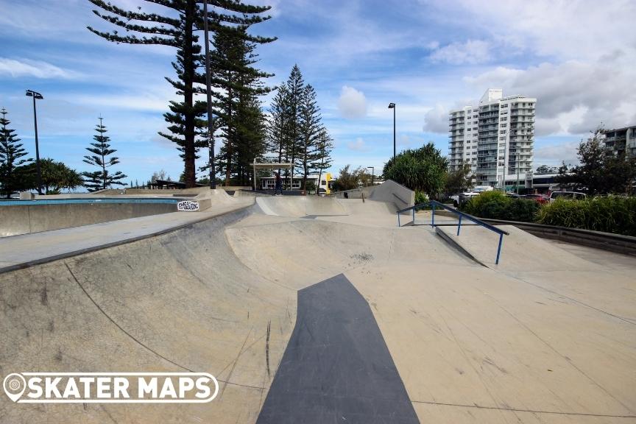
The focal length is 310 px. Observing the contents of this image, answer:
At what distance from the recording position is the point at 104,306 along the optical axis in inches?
103

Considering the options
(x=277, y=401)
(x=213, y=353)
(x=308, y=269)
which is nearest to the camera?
(x=277, y=401)

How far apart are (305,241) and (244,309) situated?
3528 millimetres

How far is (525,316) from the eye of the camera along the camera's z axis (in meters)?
3.78

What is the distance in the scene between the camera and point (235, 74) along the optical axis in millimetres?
35281

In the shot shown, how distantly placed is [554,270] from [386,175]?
82.6 ft

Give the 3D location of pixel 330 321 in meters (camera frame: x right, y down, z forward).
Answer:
(0.14, 1.28, 3.64)

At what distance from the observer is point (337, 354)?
294 centimetres

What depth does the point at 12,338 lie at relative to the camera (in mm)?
1953

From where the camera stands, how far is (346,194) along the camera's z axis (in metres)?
30.4

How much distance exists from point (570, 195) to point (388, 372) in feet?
66.4

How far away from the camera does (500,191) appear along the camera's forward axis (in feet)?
49.8

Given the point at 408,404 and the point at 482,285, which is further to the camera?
the point at 482,285

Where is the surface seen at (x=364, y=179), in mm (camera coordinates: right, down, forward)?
(7336, -5026, 48906)

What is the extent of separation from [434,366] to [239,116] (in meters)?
30.8

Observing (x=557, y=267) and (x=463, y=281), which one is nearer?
(x=463, y=281)

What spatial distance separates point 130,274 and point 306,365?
77.8 inches

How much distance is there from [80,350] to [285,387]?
1478 mm

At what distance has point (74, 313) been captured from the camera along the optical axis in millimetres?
2375

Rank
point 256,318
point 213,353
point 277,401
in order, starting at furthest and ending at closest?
point 256,318
point 213,353
point 277,401

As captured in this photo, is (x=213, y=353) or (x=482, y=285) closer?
(x=213, y=353)

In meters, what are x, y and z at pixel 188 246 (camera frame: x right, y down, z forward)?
(-1.89, 0.51, 4.55)

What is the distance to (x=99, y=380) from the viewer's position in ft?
6.73
